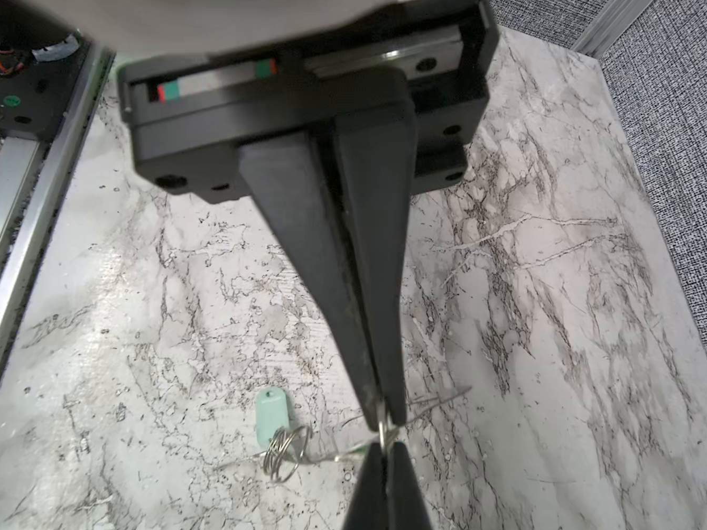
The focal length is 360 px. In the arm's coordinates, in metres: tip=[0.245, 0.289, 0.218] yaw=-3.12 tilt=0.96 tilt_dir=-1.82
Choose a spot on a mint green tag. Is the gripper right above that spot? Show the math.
Mint green tag: pixel (272, 401)
Going straight down, the gripper lands at: (290, 450)
Gap right in the image ≈ -0.016 m
Gap up in the image ≈ 0.032 m
Image right, in the arm's axes = (cos(yaw), sin(yaw)) = (cos(-3.12), sin(-3.12)) = (-1.000, -0.022)
Image up, in the arm's axes = (-sin(yaw), cos(yaw)) = (0.022, -1.000)
Move = gap right × image right + gap up × image up = -0.016 × (-1.000, -0.022) + 0.032 × (0.022, -1.000) = (0.017, -0.032) m
Goal = tip + move = (0.245, 0.289) + (0.017, -0.032) = (0.262, 0.257) m
Length of the move = √(0.017² + (-0.032)²) = 0.036 m
Lined up (within 0.02 m)? 0.036 ≥ 0.02, so no
